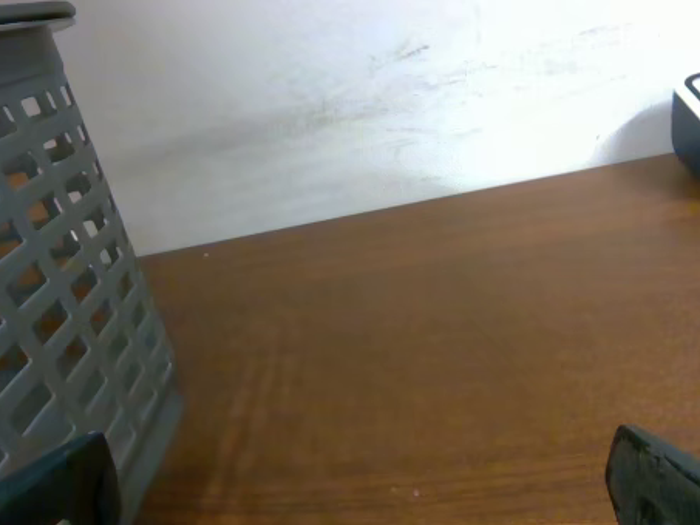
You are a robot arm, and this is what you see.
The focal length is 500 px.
In 3D, how far are the fingertips from the grey basket at 20,360?
Answer:
22.2 cm
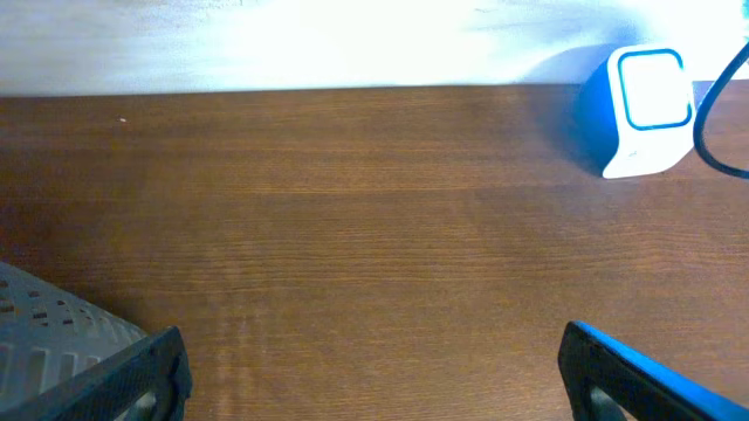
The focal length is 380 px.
In 3D, how far are the fingertips from the grey basket at 61,333?
Answer:
22.2 cm
